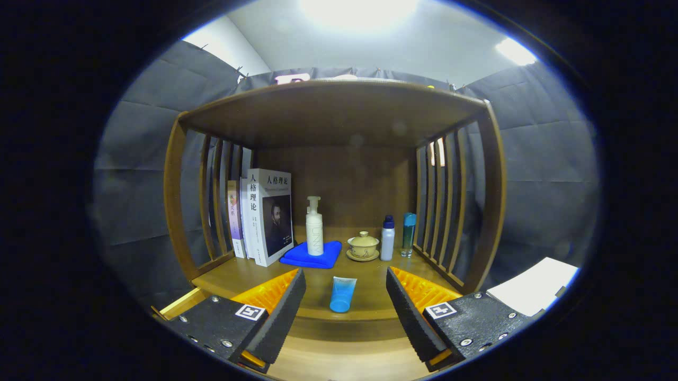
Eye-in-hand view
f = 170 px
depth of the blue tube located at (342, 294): 9.5 in.
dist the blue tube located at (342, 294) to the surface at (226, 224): 13.9 in.
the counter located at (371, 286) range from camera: 11.9 in.
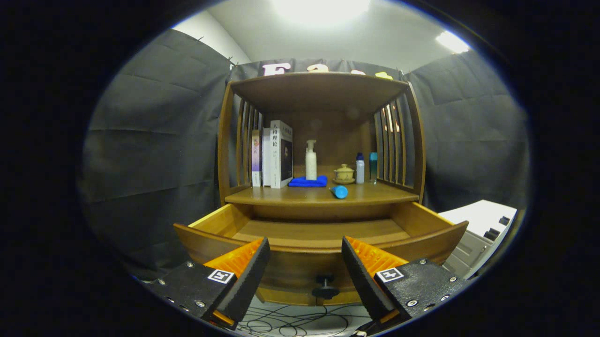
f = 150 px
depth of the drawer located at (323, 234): 15.5 in.
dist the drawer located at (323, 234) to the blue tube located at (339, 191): 5.8 in.
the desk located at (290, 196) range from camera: 15.8 in.
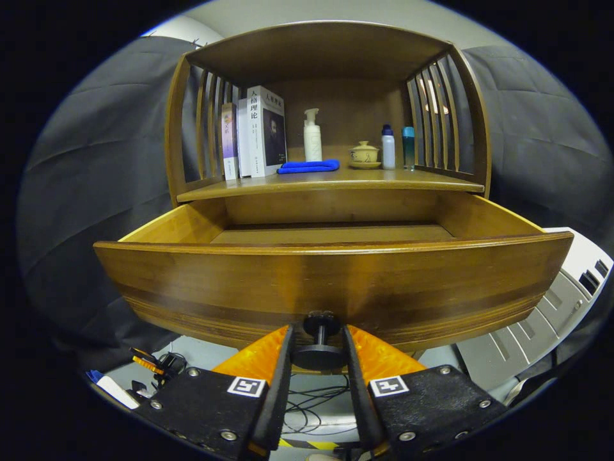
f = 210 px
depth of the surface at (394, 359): 3.0 in.
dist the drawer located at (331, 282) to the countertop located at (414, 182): 9.5 in.
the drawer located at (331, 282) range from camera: 4.6 in.
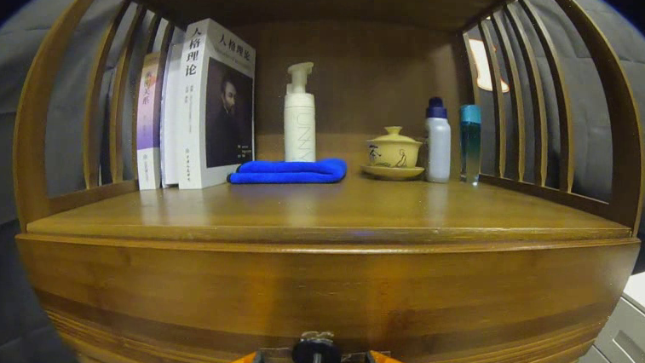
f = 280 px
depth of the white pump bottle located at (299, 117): 14.9 in.
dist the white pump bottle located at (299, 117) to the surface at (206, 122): 4.9 in.
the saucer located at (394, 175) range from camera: 14.1 in.
